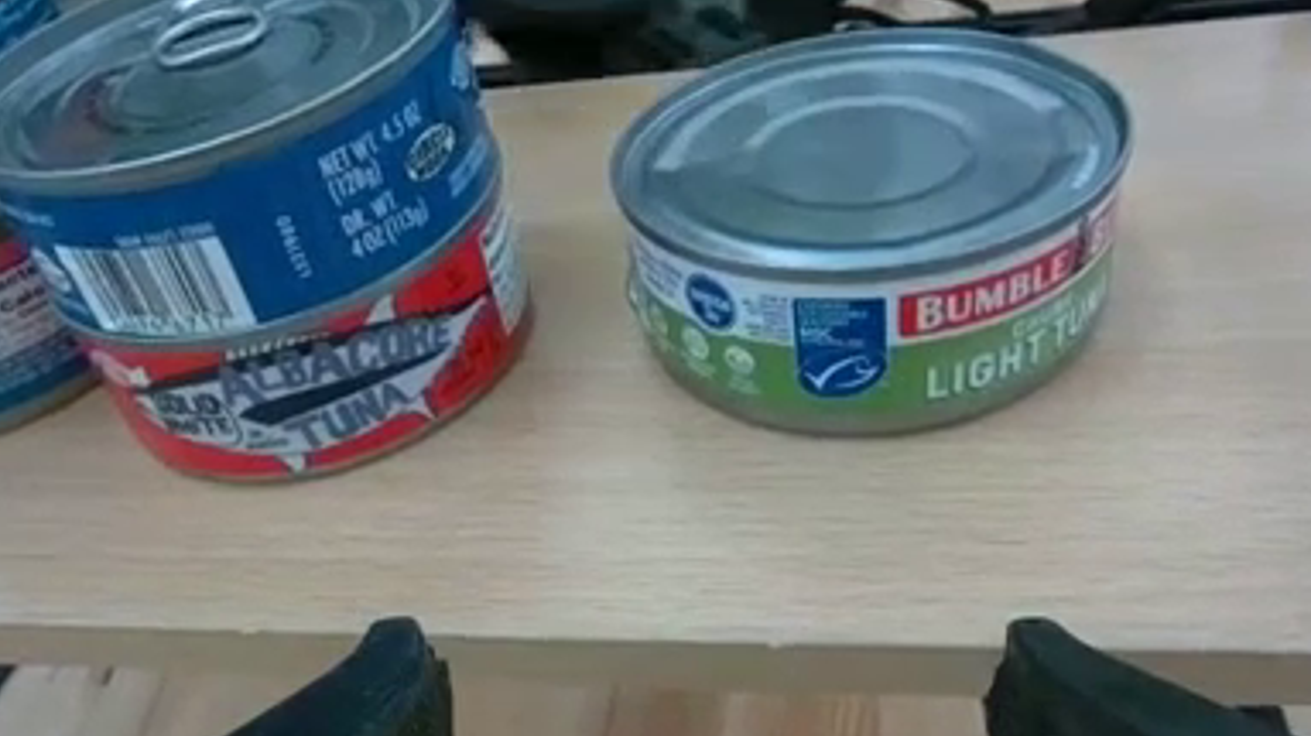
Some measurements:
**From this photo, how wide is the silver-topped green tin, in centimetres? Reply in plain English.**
7.4 cm, roughly.

